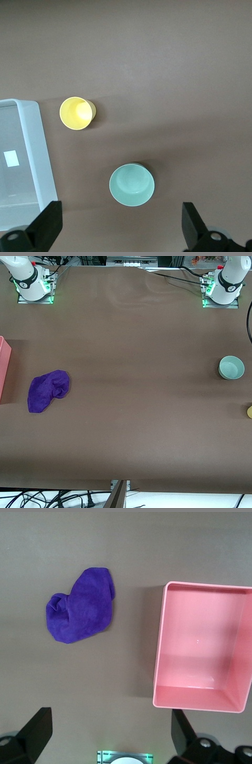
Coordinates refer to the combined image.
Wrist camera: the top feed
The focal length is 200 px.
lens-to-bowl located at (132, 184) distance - 58 cm
